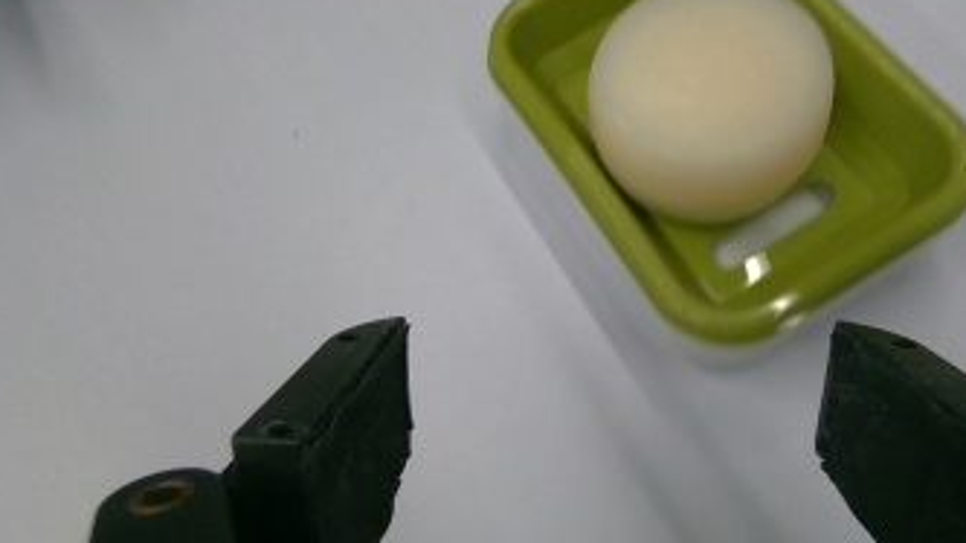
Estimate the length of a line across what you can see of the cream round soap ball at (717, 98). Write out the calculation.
True size ≈ 6.4 cm
Edge pixels: (590, 98), (831, 98)
Size in the image = 831 - 590 = 241 px
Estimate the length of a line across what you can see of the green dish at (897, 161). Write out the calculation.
True size ≈ 9.4 cm
Edge pixels: (590, 212), (856, 24)
Size in the image = √((856 - 590)² + (212 - 24)²) = 326 px
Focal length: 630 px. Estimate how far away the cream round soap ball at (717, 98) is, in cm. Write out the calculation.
Depth = focal length · true size / size in the image = 630 · 6.4 / 241 = 16.7 cm
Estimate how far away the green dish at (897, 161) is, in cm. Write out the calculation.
Depth = focal length · true size / size in the image = 630 · 9.4 / 326 = 18.2 cm
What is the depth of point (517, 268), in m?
0.204
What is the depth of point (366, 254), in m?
0.216
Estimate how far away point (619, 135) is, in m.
0.170
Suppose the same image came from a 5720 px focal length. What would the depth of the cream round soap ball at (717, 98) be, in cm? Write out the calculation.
Depth = focal length · true size / size in the image = 5720 · 6.4 / 241 = 151.9 cm
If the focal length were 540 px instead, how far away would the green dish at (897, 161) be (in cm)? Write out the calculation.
Depth = focal length · true size / size in the image = 540 · 9.4 / 326 = 15.6 cm
